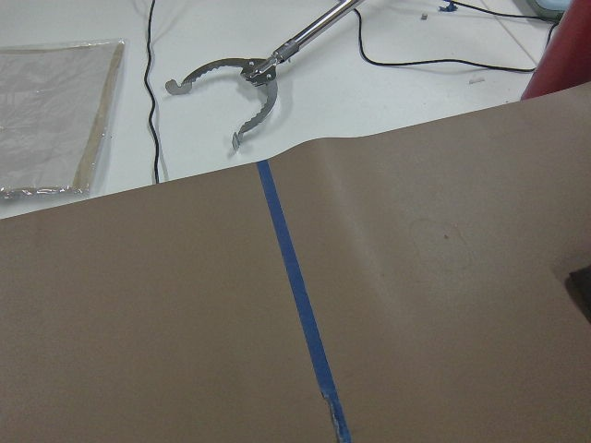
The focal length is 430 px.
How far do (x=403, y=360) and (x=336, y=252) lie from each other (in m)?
0.091

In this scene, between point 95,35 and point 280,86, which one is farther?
point 95,35

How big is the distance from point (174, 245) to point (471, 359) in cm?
23.0

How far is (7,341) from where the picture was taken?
303 mm

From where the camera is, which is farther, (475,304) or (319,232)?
(319,232)

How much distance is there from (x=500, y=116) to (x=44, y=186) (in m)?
0.490

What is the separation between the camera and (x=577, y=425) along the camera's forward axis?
26.0cm

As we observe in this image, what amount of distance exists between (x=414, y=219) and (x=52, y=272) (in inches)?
11.23

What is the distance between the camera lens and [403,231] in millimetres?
337

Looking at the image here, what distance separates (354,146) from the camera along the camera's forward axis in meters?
0.384

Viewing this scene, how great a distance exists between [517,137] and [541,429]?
24.2 centimetres

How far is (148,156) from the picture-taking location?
0.527m

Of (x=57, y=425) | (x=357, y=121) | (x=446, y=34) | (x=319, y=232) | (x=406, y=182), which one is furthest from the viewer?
(x=446, y=34)

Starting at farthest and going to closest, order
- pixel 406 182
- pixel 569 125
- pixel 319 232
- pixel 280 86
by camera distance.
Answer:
pixel 280 86 → pixel 569 125 → pixel 406 182 → pixel 319 232

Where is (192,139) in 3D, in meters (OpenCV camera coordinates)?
(-0.130, -0.106, 0.540)

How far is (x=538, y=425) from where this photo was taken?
261 mm

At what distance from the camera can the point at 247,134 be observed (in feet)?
1.777

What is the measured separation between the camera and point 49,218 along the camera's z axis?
358 millimetres

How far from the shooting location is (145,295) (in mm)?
318

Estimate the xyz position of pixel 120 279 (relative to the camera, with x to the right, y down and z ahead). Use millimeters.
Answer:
(-133, 42, 325)

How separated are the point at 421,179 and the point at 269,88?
0.279 meters

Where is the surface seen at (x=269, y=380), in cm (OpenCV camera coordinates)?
(-1.8, 10.3, 28.2)

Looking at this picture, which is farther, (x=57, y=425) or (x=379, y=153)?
(x=379, y=153)
